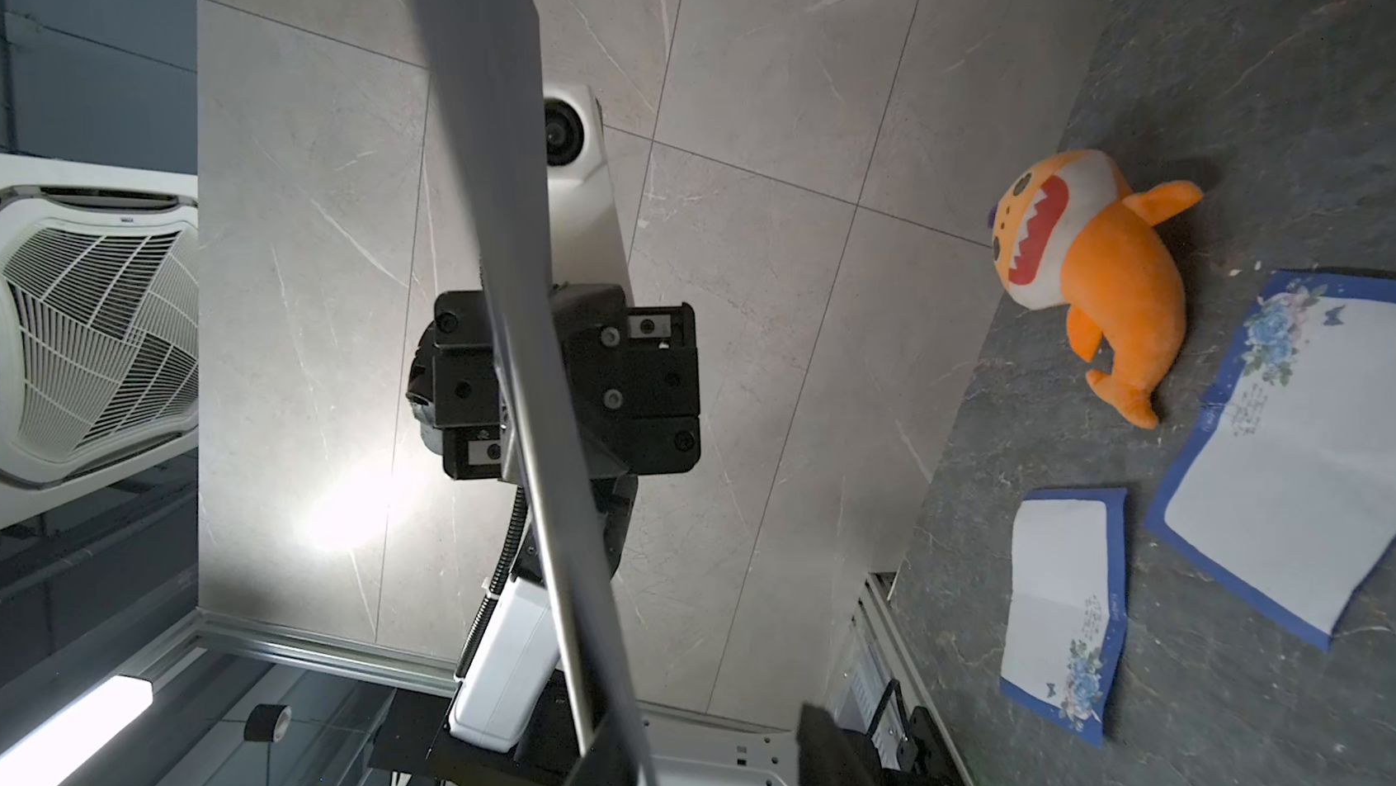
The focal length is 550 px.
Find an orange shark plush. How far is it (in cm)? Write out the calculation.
Pixel: (1081, 252)
Endpoints: (993, 250), (1184, 309)
Apparent size = √((1184 - 993)² + (309 - 250)²) = 200 px
Real size ≈ 15.0 cm
Depth = focal length × real size / apparent size = 550 × 15.0 / 200 = 41.2 cm
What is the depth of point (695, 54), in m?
0.605
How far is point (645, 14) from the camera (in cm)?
59.4
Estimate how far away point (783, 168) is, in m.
0.646
